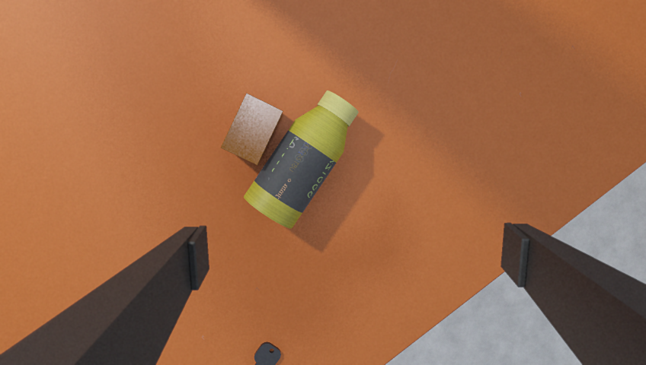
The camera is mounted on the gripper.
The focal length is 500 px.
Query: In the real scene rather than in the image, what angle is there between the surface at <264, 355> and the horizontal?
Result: roughly 0 degrees
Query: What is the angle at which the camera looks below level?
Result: roughly 81 degrees
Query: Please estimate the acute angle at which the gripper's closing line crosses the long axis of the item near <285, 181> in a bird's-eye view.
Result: roughly 55 degrees
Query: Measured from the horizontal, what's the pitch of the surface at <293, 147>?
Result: roughly 36 degrees
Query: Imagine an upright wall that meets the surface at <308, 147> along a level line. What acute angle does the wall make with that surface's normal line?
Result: roughly 12 degrees
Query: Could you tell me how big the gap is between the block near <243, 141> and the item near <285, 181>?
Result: roughly 5 millimeters
